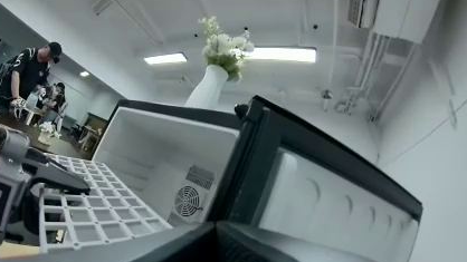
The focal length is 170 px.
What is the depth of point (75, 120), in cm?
479.6
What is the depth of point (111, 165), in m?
0.415
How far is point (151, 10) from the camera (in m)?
2.711
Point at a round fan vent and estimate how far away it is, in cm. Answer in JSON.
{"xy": [188, 199], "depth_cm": 43.3}
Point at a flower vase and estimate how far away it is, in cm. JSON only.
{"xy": [206, 96], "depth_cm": 50.1}
